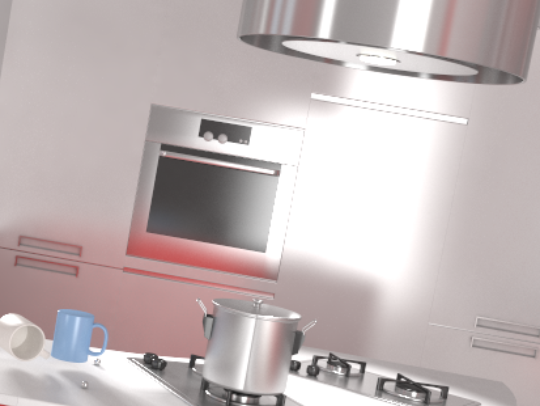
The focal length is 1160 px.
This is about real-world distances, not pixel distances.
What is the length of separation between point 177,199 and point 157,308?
43cm

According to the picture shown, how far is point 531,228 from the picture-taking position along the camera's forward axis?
15.0 ft

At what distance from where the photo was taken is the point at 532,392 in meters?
4.61

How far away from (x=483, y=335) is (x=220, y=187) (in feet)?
3.80

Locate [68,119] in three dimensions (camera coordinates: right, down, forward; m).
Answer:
(-0.78, -0.32, 4.48)

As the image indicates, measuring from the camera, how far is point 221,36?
14.7 ft

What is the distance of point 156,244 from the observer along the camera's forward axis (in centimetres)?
452

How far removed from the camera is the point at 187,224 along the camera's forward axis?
14.8 ft

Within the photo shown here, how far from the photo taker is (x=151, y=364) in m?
2.64

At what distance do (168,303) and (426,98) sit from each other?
126 centimetres

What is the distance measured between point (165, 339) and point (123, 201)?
571mm

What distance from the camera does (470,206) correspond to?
457 centimetres

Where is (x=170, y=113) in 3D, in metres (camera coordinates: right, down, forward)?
(-0.39, -0.35, 4.50)

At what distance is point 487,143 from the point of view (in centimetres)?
456

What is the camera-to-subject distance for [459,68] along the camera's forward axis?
2626 mm

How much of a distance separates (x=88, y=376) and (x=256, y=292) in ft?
7.14

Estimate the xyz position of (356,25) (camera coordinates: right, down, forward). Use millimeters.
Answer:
(168, -352, 2370)

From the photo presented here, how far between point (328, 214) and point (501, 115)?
0.74 m
